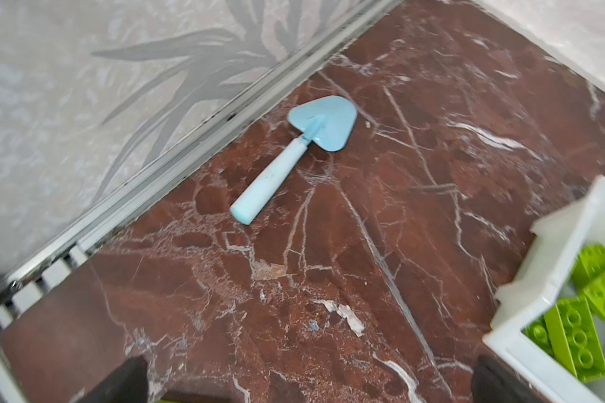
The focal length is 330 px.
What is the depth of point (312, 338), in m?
0.311
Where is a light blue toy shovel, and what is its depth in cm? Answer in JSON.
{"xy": [324, 118], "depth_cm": 37.4}
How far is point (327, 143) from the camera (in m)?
0.364
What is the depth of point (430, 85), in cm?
44.0
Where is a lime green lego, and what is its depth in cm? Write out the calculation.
Pixel: (570, 324)
Edges: (552, 347), (596, 334)
Span in the image = sqrt((596 - 552)^2 + (347 - 334)^2) = 46 px
Actual span ≈ 4.2 cm
Distance = focal length * actual span / span in the image = 330 * 4.2 / 46 = 30.1 cm
